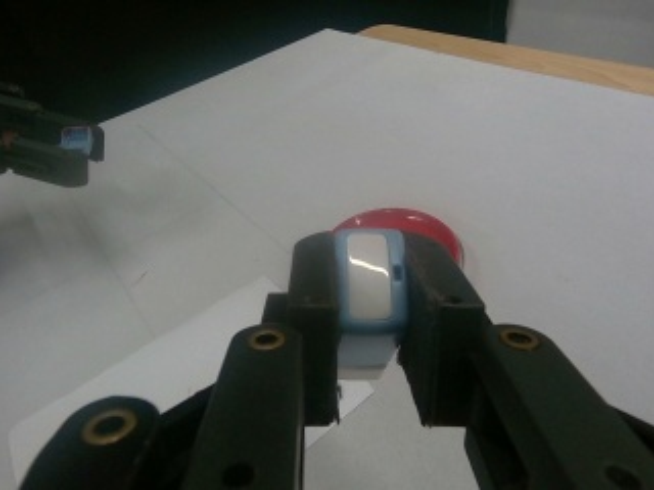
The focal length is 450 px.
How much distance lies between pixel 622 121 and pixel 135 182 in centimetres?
38.2

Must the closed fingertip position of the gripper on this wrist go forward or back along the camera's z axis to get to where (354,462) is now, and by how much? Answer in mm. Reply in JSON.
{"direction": "forward", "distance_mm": 64}

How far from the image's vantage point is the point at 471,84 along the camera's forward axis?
1.340 ft

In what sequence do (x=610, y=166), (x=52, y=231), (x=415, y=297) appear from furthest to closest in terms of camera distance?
(x=52, y=231) → (x=610, y=166) → (x=415, y=297)

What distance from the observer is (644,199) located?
0.26 m

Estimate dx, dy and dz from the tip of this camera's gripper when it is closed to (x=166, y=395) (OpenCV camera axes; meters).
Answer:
(-0.086, 0.066, 0.102)

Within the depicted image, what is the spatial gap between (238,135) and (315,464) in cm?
30.7

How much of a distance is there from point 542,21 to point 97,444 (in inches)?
71.44

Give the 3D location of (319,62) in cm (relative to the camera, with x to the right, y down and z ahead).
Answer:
(-0.8, -21.1, 51.2)

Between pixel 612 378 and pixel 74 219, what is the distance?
36.6 cm

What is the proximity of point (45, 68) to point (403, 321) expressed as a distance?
26.55 inches

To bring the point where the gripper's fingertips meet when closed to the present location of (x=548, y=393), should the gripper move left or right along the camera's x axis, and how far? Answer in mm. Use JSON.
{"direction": "right", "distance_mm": 20}

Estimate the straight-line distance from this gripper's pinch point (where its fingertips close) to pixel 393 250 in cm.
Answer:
2.2

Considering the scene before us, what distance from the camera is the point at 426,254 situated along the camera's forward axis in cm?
9.1

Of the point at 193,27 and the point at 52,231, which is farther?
the point at 193,27

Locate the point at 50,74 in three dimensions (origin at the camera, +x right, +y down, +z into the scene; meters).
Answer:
(-0.369, -0.227, 0.587)

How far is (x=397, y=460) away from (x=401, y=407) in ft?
0.07

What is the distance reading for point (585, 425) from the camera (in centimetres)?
5.2

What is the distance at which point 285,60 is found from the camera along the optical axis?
1.749 ft

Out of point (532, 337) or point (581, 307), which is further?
point (581, 307)

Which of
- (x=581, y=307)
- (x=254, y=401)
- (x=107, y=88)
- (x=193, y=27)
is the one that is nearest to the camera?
(x=254, y=401)

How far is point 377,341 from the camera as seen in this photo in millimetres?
89

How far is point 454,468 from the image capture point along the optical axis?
0.17m

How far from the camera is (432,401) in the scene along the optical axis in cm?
7.6

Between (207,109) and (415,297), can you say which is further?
(207,109)

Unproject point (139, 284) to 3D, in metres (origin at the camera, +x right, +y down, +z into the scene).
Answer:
(-0.117, 0.025, 0.278)

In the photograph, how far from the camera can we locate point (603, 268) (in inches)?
8.90
